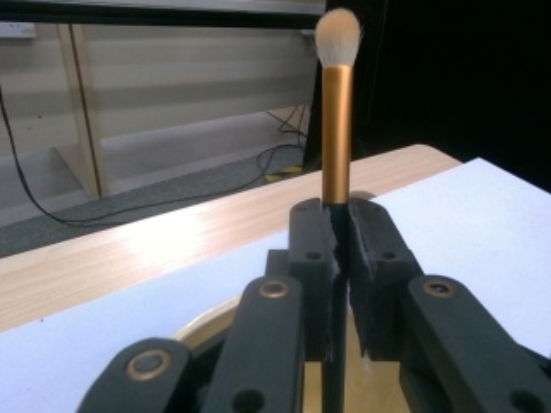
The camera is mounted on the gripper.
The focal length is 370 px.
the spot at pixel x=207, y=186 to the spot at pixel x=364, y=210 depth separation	153.8 centimeters.
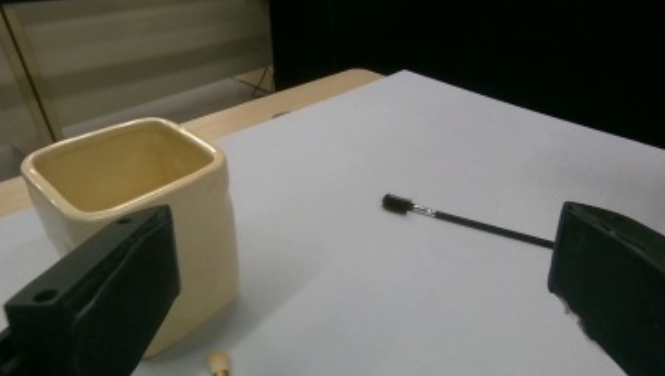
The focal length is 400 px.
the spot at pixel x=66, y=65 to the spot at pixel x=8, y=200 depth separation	87.6 centimeters.
